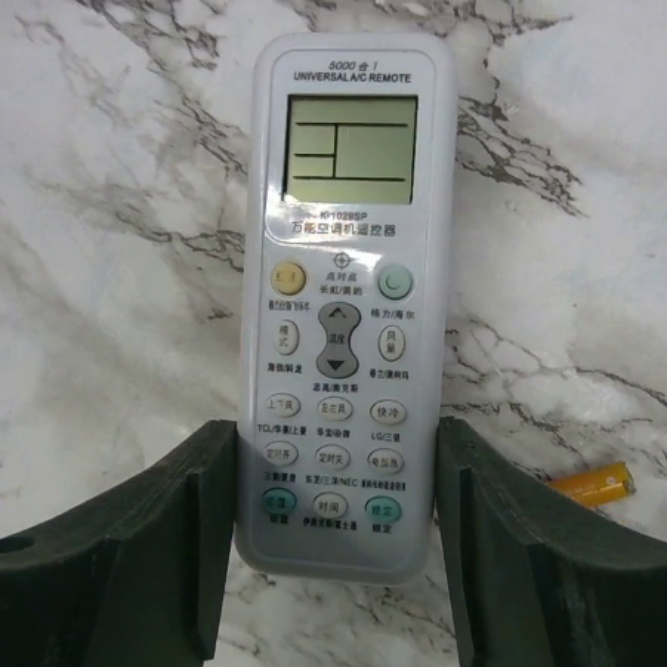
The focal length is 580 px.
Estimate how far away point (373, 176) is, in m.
0.134
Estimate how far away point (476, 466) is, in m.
0.107
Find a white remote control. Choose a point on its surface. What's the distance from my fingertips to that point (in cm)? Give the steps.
Where the fingertips would meet: at (338, 435), depth ~ 14.9 cm
White remote control: at (352, 133), depth ~ 13.4 cm
Forward = object depth - fingertip depth = 13.4 - 14.9 = -1.5 cm
Right of the fingertips ~ 0.4 cm
Down from the fingertips ~ -7.2 cm
Straight-line distance = sqrt(forward**2 + right**2 + down**2) = sqrt((-1.5)**2 + 0.4**2 + (-7.2)**2) = 7.4 cm
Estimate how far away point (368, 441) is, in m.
0.136
